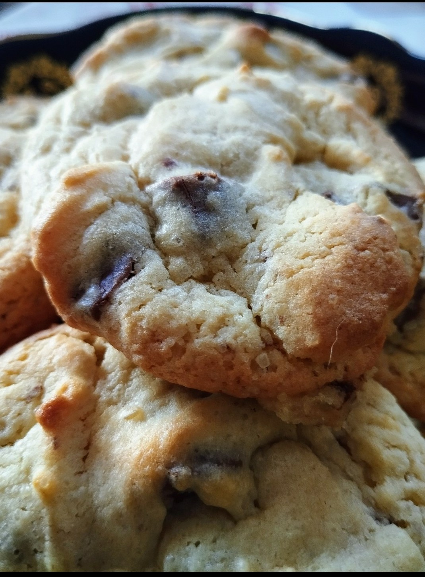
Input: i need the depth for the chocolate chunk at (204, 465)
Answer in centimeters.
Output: 12.0 cm.
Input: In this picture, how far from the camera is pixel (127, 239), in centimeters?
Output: 12.6 cm.
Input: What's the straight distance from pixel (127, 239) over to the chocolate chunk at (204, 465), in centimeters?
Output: 4.3 cm.
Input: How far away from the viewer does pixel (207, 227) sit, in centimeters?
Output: 12.8 cm.
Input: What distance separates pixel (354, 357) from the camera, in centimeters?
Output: 12.3 cm.
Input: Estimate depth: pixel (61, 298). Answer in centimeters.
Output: 12.5 cm.
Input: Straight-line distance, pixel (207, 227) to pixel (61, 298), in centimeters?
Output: 3.0 cm.
